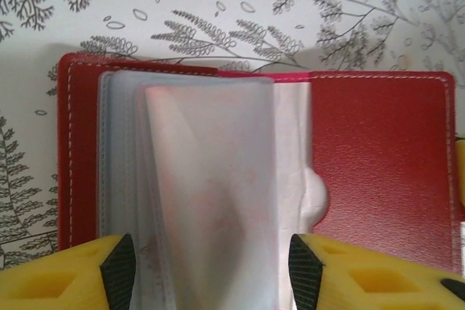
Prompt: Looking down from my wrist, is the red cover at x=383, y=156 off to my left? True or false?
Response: false

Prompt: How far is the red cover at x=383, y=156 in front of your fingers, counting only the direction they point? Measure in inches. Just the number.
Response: 1.6

